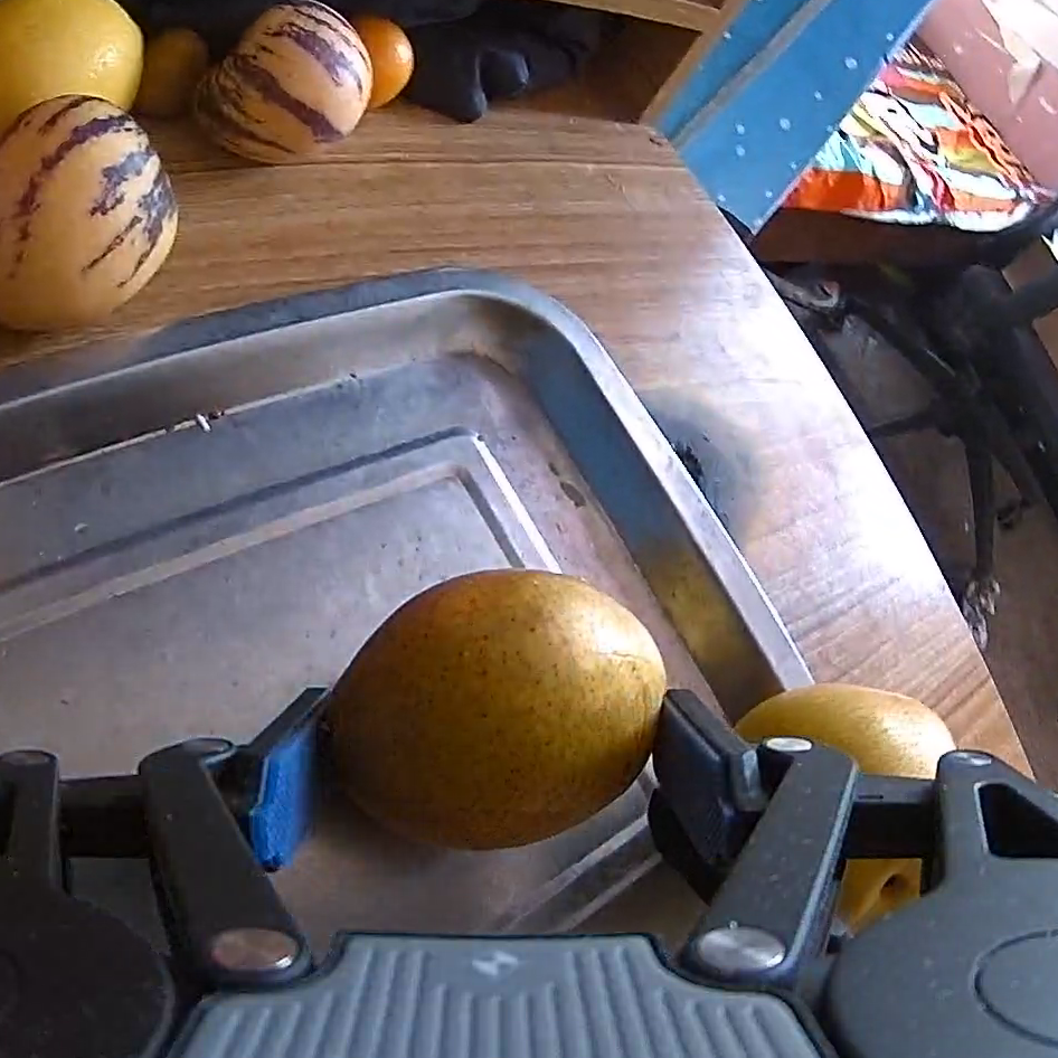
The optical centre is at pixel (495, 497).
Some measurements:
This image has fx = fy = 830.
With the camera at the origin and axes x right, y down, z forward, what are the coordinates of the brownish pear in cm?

(0.0, 2.9, 11.8)

